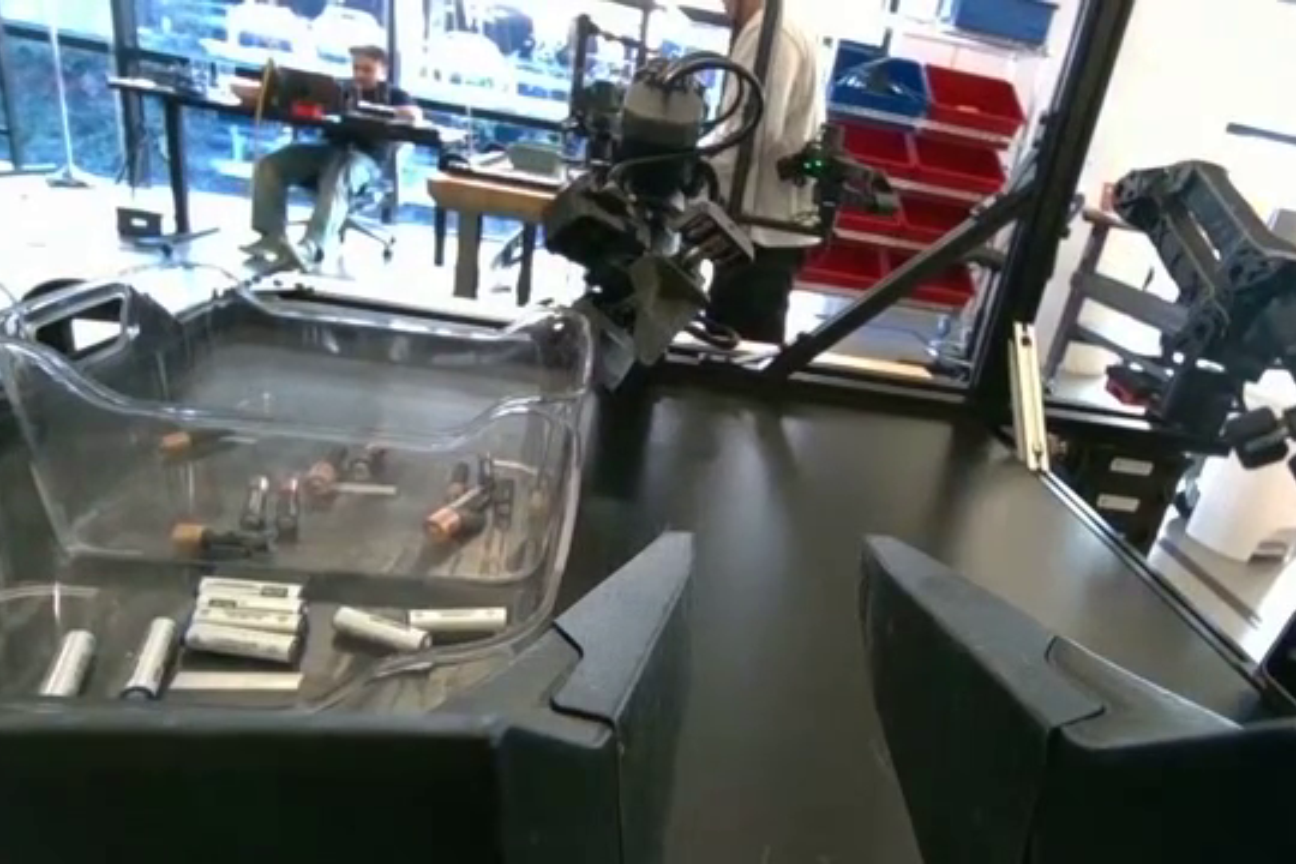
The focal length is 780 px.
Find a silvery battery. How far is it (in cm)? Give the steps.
Pixel: (217, 639)
Opposite edges: (188, 635), (295, 651)
Apparent span = √((295 − 188)² + (651 − 635)²) = 108 px
Physical span ≈ 3.8 cm
Distance = focal length × physical span / apparent span = 780 × 3.8 / 108 = 27.4 cm
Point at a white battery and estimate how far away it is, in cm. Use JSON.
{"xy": [430, 620], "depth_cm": 30.7}
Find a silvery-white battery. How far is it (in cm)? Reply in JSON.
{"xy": [73, 658], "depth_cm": 25.7}
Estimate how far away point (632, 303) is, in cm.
53.4
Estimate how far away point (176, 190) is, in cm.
287.8
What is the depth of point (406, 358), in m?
0.548
